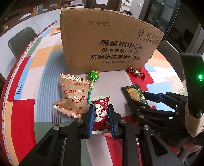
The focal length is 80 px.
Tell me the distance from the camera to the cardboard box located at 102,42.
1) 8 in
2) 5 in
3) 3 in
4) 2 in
2
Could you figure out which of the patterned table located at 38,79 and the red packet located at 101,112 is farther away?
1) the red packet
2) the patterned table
2
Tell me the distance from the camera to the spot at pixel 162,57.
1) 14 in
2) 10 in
1
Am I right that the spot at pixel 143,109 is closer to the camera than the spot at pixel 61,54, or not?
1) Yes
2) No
1
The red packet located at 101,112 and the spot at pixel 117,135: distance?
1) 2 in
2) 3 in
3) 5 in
1
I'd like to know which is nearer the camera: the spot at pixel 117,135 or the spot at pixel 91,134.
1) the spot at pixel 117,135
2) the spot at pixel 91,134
1
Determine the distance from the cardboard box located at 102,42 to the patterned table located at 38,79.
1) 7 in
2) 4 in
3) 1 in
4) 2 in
1
